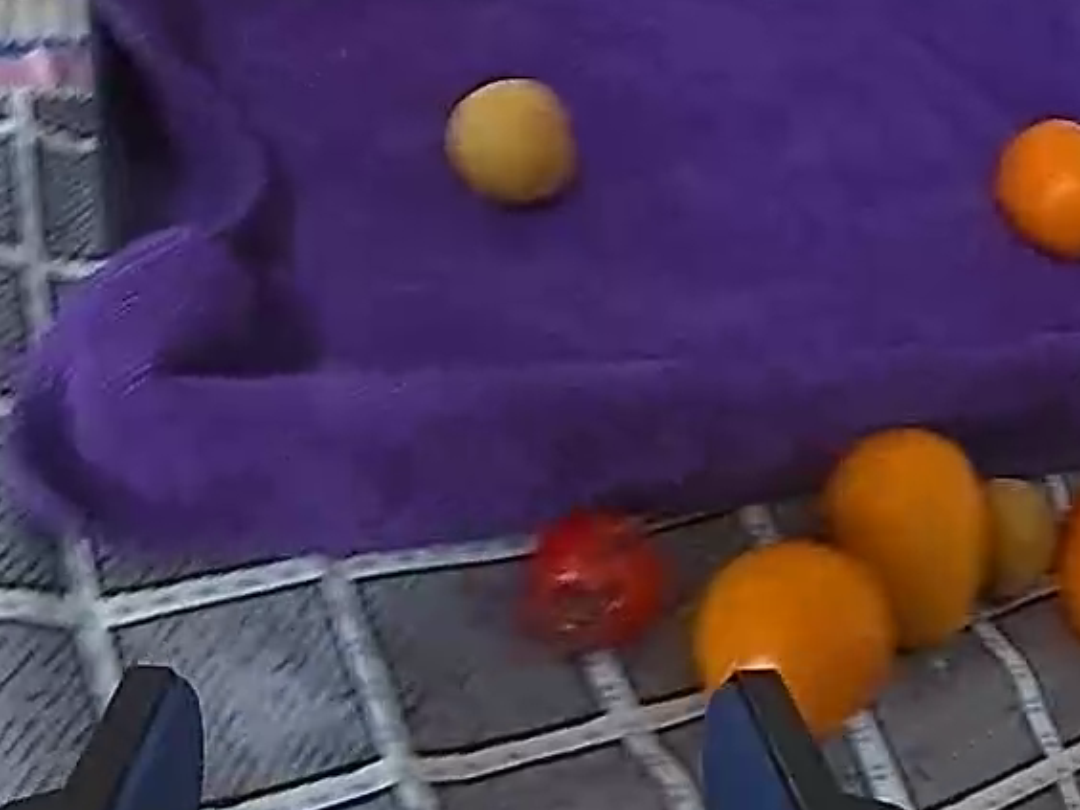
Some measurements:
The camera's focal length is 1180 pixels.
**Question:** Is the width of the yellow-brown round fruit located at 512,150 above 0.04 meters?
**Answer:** nope

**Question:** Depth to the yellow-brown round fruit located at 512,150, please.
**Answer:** 24.5 centimeters

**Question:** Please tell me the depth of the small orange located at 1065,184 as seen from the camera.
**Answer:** 28.5 centimeters

